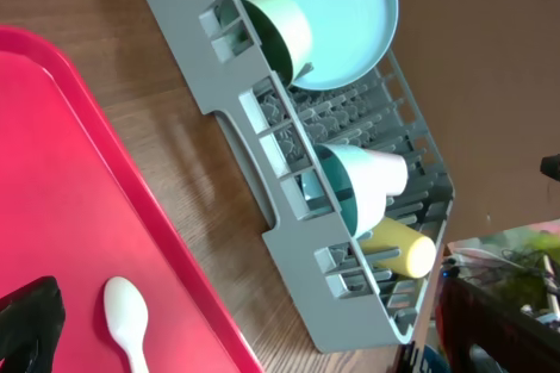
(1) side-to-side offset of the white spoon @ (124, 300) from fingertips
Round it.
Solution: 4 inches to the left, approximately.
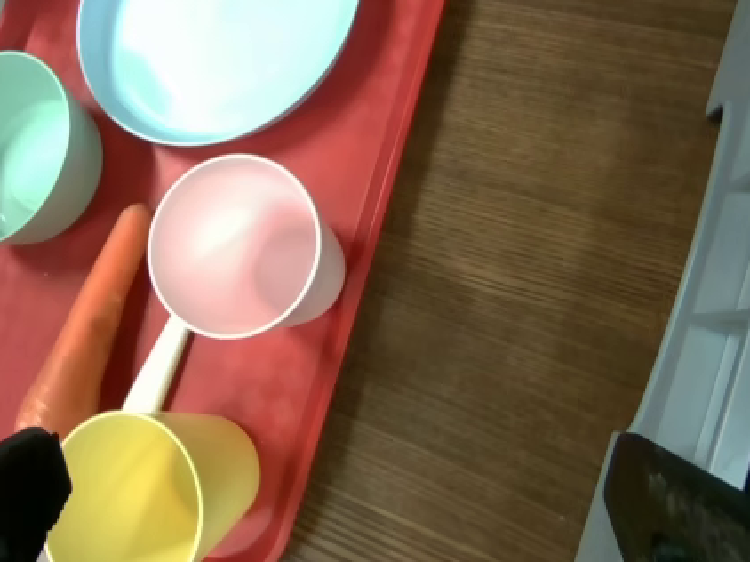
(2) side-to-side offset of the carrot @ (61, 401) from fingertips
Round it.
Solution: 6 inches to the left, approximately.
